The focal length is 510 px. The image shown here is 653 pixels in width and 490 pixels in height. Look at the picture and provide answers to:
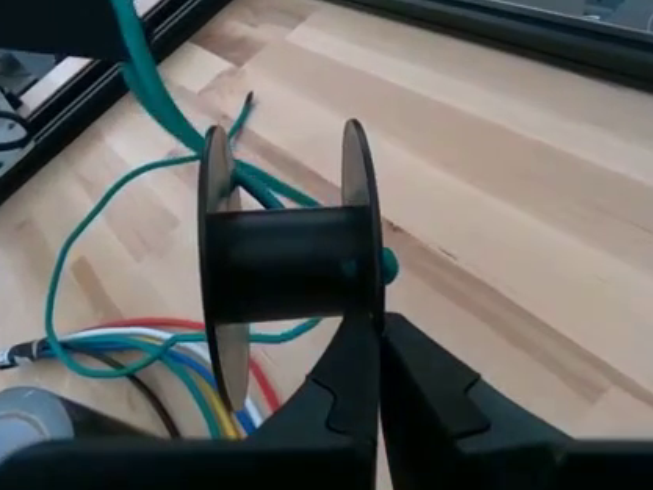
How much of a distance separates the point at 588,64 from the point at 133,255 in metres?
0.33

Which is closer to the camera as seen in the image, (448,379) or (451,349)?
(448,379)

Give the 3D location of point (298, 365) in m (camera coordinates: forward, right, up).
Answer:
(0.268, -0.015, -0.064)

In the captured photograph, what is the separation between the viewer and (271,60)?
1.458ft

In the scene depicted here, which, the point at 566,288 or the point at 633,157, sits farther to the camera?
the point at 633,157

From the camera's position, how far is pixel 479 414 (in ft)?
0.21

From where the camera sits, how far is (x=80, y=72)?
54.6cm

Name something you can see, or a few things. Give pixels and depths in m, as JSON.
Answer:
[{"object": "small black spool", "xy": [285, 263], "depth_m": 0.112}]

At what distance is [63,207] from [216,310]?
0.40m

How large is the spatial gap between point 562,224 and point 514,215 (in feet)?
0.08

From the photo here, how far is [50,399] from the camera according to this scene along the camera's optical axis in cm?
22.4

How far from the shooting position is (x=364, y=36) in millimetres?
407

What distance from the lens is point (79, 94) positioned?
0.54 metres

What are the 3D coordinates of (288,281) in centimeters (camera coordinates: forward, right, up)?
(11.2, -0.8, -0.8)

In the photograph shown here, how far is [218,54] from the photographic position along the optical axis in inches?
19.17

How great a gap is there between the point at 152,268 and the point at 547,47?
0.30 metres

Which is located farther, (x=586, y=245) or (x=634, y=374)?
(x=586, y=245)

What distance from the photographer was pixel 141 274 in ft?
1.18
